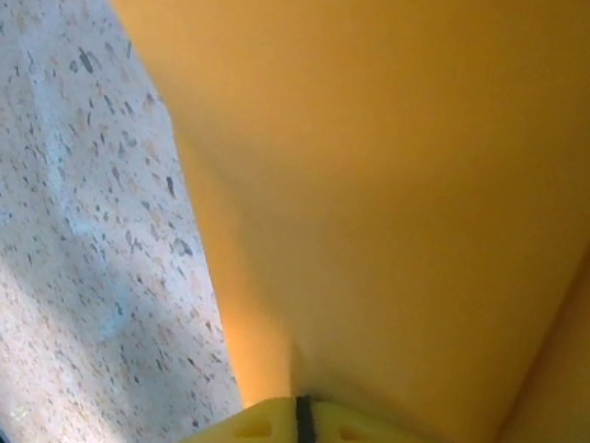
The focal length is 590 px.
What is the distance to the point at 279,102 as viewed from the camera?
72 millimetres

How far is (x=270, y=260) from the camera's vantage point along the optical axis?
3.38 inches

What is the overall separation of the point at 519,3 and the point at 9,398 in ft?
1.085

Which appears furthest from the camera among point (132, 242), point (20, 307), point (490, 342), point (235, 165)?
point (20, 307)

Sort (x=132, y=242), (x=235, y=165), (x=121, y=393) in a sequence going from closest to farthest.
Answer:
(x=235, y=165)
(x=132, y=242)
(x=121, y=393)

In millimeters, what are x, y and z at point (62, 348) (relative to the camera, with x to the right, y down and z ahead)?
(-76, 41, 194)

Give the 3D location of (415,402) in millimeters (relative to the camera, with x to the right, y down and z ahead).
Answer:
(15, 23, 75)

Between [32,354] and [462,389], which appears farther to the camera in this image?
[32,354]

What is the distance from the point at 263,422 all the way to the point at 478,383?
0.101 feet

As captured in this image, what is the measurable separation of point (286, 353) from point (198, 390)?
4.1cm

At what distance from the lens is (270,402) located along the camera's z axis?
0.291 ft

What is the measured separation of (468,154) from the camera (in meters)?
0.056

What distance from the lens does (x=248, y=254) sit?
3.53 inches

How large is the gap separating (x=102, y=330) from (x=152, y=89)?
0.085 metres

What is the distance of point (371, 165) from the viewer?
0.213 feet

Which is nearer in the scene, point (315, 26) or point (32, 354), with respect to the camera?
point (315, 26)

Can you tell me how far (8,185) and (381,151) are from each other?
14.4 cm

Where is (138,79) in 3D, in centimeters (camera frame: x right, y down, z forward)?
(-2.6, -2.3, 9.7)

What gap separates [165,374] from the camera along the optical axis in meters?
0.135

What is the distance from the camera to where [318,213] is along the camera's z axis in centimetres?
7.4

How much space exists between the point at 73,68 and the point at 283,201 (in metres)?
0.060

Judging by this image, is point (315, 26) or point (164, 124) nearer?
point (315, 26)

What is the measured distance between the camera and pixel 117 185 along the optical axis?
11.8 centimetres
